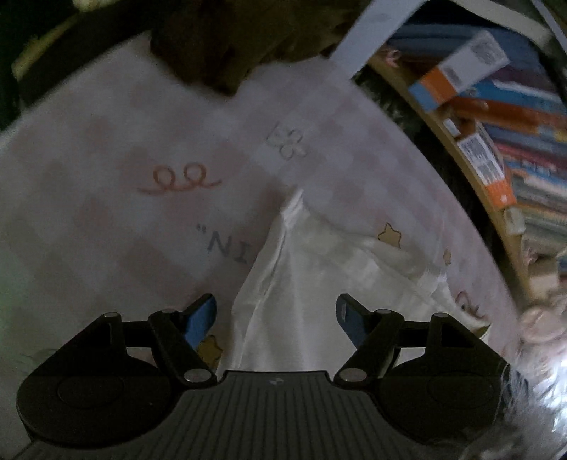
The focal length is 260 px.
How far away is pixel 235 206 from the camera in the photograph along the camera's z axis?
17.0cm

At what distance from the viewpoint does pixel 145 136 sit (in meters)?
0.157

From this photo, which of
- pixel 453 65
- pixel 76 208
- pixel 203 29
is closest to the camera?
pixel 76 208

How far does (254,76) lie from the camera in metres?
0.200

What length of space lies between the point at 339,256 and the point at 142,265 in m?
0.134

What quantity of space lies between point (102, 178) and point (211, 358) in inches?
5.23

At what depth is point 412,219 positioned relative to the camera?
9.05 inches

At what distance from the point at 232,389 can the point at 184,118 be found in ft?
0.578

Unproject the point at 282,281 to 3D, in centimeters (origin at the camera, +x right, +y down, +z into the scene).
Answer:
(0.6, 3.0, 17.0)

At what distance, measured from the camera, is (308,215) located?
0.188 m

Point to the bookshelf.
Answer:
(514,149)

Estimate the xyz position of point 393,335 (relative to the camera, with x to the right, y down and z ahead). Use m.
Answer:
(0.037, 0.031, 0.072)

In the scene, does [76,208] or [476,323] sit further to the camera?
[476,323]

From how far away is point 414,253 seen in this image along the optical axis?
0.221m

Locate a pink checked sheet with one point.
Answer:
[106, 149]

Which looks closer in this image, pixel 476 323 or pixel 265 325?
pixel 265 325

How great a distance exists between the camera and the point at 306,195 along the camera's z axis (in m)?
0.191

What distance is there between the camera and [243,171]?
6.97 inches

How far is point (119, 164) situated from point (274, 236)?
0.114 meters
